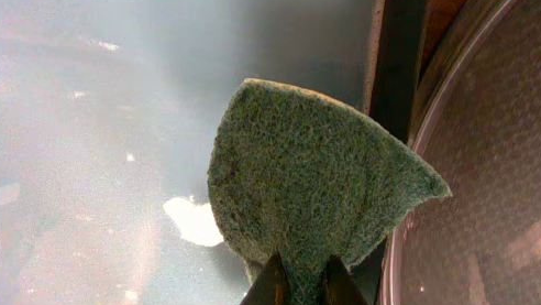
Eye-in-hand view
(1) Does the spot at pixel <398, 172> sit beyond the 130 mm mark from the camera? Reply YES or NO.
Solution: NO.
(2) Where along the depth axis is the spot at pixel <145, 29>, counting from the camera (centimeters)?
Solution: 14.1 cm.
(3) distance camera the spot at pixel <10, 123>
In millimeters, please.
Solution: 155 mm.
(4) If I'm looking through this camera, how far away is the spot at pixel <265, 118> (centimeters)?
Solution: 9.2 cm.
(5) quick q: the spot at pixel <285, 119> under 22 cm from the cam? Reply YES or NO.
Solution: YES.
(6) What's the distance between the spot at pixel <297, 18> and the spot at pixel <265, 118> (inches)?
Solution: 2.4 in.
